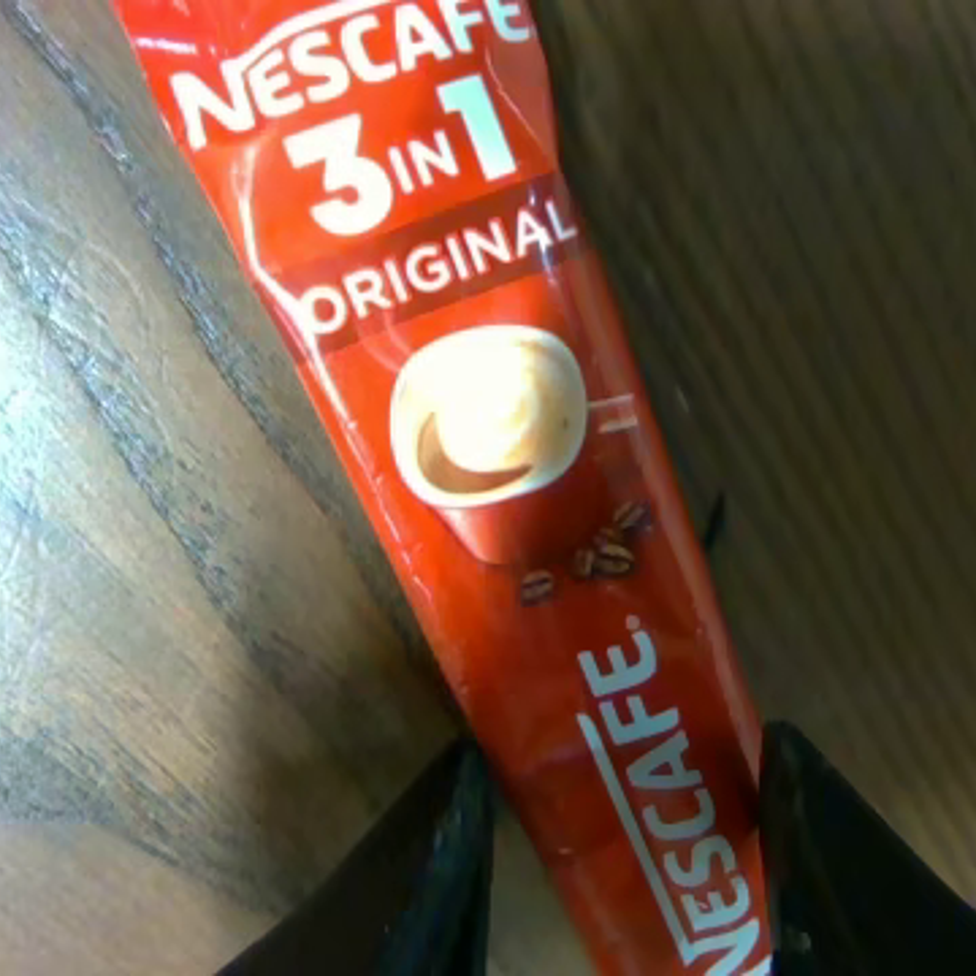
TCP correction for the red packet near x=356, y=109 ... 0.02 meters to the left, then 0.07 meters up
